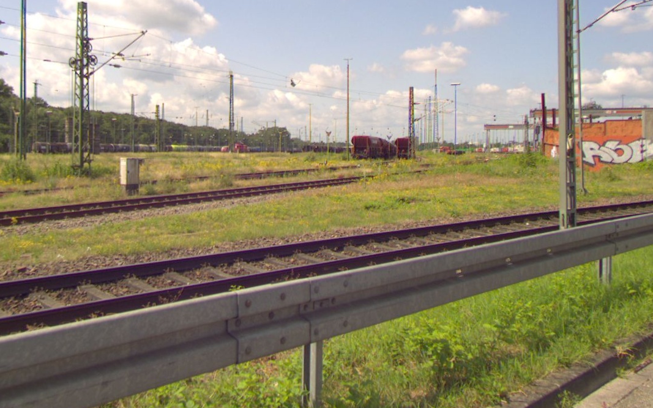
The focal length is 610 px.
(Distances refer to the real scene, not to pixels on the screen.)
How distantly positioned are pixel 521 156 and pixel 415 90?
31.9 meters

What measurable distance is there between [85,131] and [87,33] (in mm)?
4899

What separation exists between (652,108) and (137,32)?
32512 mm

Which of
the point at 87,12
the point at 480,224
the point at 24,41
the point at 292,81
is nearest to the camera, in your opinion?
the point at 480,224

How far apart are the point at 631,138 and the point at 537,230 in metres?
34.3

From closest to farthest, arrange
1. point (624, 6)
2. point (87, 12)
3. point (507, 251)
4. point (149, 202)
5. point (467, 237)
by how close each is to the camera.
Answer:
point (507, 251) → point (467, 237) → point (149, 202) → point (624, 6) → point (87, 12)

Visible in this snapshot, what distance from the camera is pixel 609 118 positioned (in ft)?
144

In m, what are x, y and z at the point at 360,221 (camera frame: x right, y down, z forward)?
(0.70, 0.36, 14.00)

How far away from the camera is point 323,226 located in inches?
503

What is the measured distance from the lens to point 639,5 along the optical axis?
2105cm

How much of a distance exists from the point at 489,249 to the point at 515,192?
1207 cm

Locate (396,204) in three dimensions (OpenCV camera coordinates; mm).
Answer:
(1762, -7, 16723)

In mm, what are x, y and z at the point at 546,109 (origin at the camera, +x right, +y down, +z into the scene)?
(16015, -6884, 48362)

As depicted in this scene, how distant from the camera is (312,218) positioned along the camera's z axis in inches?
555

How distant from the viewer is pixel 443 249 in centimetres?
1055

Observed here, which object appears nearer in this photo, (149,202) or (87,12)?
(149,202)

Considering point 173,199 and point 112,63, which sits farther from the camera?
point 112,63

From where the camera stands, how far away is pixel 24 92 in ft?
90.2

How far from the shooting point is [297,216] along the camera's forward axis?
14.2m

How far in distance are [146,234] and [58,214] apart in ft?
14.1

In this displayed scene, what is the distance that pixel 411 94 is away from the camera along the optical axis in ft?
249

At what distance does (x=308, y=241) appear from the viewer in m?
10.4

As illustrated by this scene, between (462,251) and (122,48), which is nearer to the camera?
(462,251)
